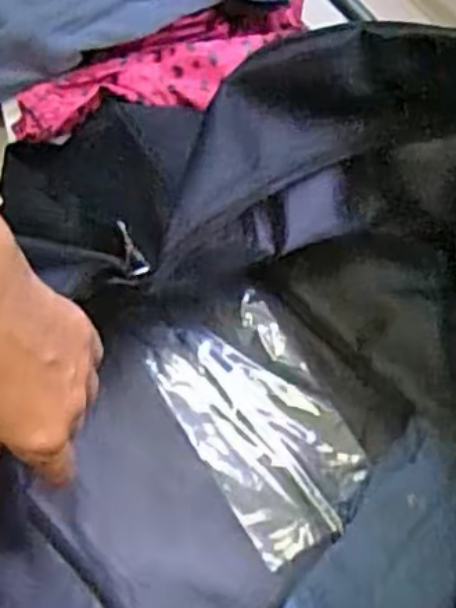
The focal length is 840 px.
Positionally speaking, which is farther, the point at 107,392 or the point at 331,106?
the point at 107,392

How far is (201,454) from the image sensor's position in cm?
60.0

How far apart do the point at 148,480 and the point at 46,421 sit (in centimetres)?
23.2

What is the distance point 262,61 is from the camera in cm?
47.3

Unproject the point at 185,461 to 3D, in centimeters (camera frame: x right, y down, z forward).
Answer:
(-3.1, 10.7, 59.8)

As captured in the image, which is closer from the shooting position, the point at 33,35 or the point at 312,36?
the point at 312,36

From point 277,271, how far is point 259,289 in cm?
1.9

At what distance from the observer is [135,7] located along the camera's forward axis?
1.903ft

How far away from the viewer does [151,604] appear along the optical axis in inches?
22.58

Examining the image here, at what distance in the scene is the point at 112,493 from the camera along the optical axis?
58.8 centimetres

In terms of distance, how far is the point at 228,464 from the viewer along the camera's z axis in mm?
600

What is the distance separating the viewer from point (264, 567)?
585mm

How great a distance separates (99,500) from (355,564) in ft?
0.556

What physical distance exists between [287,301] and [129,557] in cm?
20.5

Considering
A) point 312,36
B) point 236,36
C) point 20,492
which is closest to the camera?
point 312,36

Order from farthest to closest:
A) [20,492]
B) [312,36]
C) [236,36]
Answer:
[236,36]
[20,492]
[312,36]

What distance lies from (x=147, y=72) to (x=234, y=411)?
0.824ft

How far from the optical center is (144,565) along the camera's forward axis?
580 millimetres

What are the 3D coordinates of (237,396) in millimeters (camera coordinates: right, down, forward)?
(5, 63, 610)

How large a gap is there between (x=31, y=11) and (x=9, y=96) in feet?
0.226

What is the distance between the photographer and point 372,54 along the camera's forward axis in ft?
1.537

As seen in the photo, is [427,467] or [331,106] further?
[427,467]

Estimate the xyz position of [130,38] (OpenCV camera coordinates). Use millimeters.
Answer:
(-70, -193, 589)
